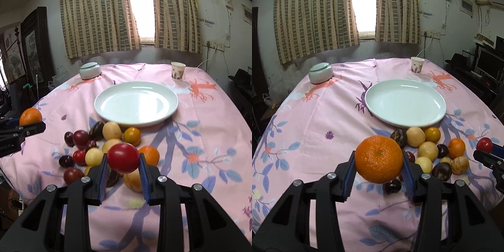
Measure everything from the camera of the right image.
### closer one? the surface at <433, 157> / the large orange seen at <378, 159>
The large orange seen at <378, 159>

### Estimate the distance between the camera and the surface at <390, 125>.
12.2 inches

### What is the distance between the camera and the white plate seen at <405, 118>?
12.6 inches

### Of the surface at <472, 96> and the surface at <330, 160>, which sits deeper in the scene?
The surface at <472, 96>

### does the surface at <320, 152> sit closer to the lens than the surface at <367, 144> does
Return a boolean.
False

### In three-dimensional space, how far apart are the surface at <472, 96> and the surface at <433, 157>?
16.0 inches

